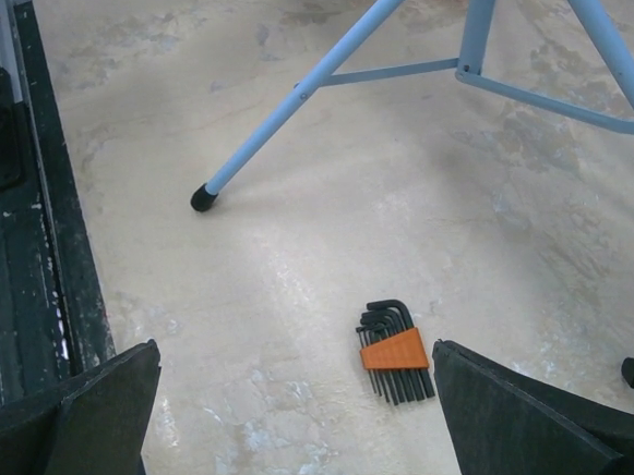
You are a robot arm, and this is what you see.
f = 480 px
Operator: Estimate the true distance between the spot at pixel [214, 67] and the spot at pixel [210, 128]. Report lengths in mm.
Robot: 94 mm.
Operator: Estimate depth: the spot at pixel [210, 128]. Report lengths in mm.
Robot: 507 mm.
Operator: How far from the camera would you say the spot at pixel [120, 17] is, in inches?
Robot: 24.4 in.
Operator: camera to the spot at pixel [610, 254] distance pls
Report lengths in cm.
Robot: 39.0 cm.
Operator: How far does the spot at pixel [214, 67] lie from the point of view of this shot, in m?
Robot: 0.552 m.
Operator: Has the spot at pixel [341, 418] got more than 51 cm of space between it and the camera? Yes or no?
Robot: No.
